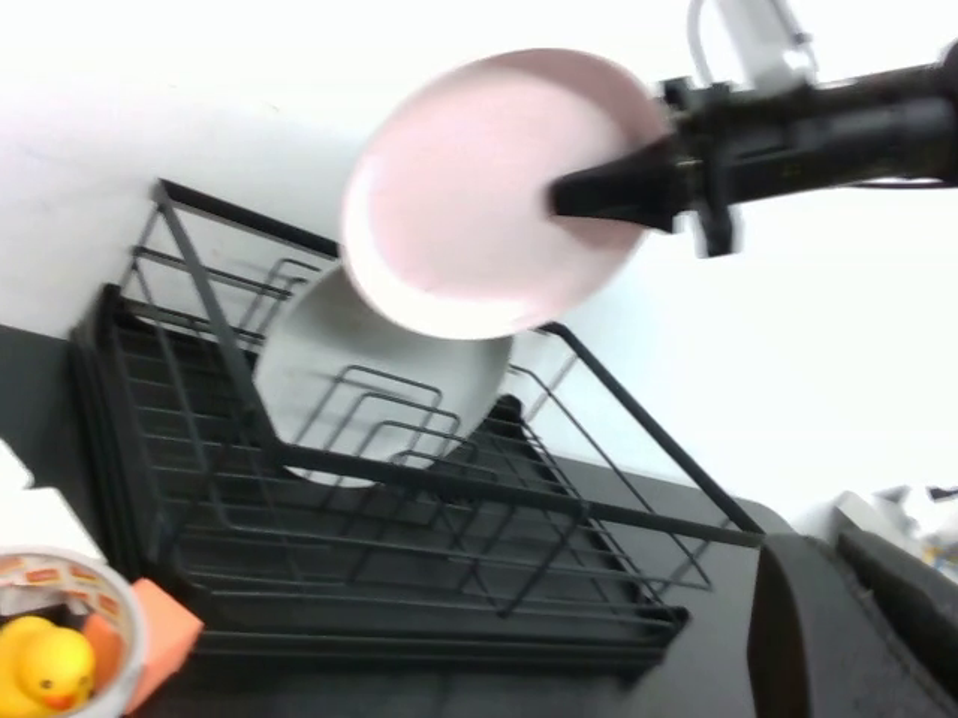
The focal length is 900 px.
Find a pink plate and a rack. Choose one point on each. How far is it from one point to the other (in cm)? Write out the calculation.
Pink plate: at (457, 250), depth ≈ 54.0 cm
Rack: at (490, 557), depth ≈ 64.1 cm
Difference across the image ≈ 20.6 cm
Depth difference = 64.1 − 54.0 = 10.1 cm
Straight-line distance = √(difference across the image² + depth difference²) = √(20.6² + 10.1²) = 22.9 cm
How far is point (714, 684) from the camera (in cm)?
72.3
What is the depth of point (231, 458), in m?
0.613
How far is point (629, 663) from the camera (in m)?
0.676
